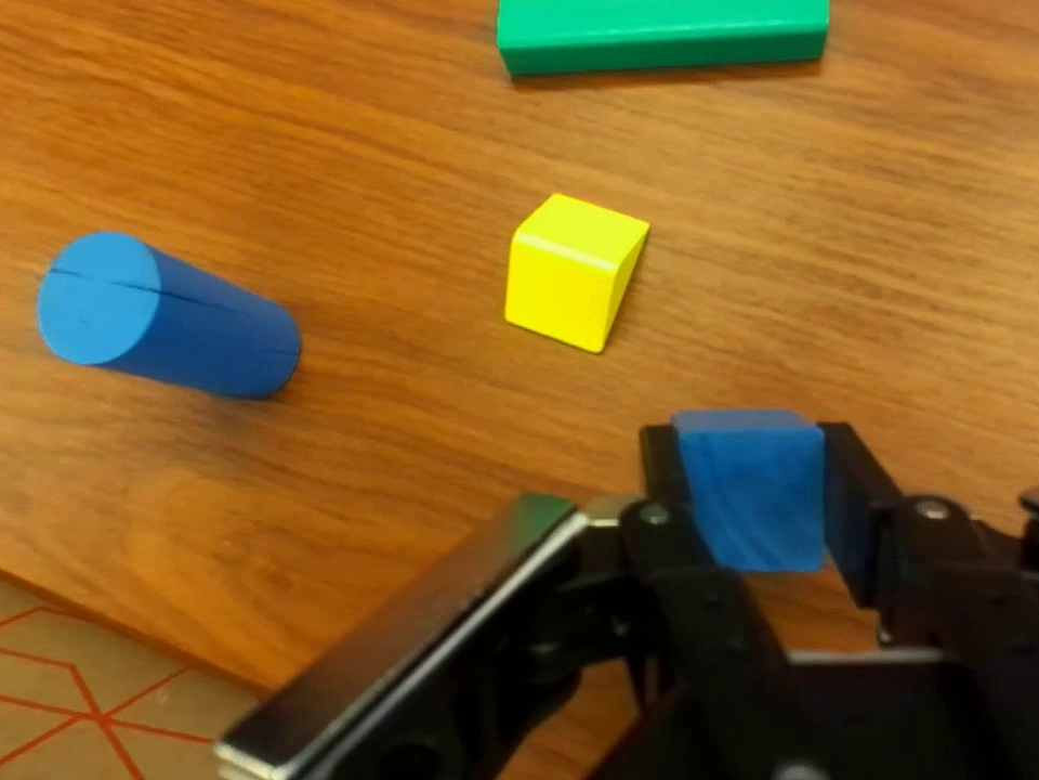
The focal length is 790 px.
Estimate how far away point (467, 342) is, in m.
0.22
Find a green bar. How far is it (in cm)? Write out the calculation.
Location: (666, 39)
Opposite edges: (496, 39), (826, 39)
Apparent size = 826 - 496 = 330 px
True size ~ 9.0 cm
Distance = focal length * true size / apparent size = 790 * 9.0 / 330 = 21.5 cm
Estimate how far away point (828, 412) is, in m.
0.21
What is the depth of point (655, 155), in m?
0.22
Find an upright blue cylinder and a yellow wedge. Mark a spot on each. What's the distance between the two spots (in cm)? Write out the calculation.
Upright blue cylinder: pixel (174, 319), depth ~ 17.7 cm
Yellow wedge: pixel (569, 275), depth ~ 20.4 cm
Gap in the image plane ~ 8.8 cm
Depth gap = 20.4 - 17.7 = 2.7 cm
Distance = sqrt(gap in the image plane**2 + depth gap**2) = sqrt(8.8**2 + 2.7**2) = 9.2 cm
